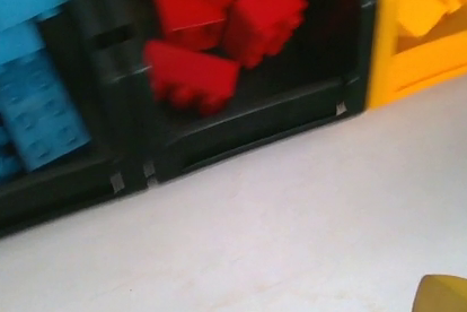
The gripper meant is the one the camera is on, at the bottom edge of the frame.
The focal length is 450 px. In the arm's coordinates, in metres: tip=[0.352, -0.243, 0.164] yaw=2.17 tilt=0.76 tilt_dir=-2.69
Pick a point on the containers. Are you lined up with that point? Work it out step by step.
Containers: pixel (247, 130)
Spot straight below the gripper: (158, 285)
Offset right in the image ≈ 0.040 m
Offset up in the image ≈ 0.073 m
Image right, in the arm's axes = (cos(yaw), sin(yaw)) = (cos(2.17), sin(2.17)) = (-0.564, 0.826)
Image up, in the arm's axes = (-sin(yaw), cos(yaw)) = (-0.826, -0.564)
Move = offset right × image right + offset up × image up = 0.040 × (-0.564, 0.826) + 0.073 × (-0.826, -0.564) = (-0.083, -0.008) m
Goal = tip + move = (0.352, -0.243) + (-0.083, -0.008) = (0.269, -0.251) m
Distance to move = √((-0.083)² + (-0.008)²) = 0.083 m
Lined up (within 0.02 m)? 0.083 ≥ 0.02, so no
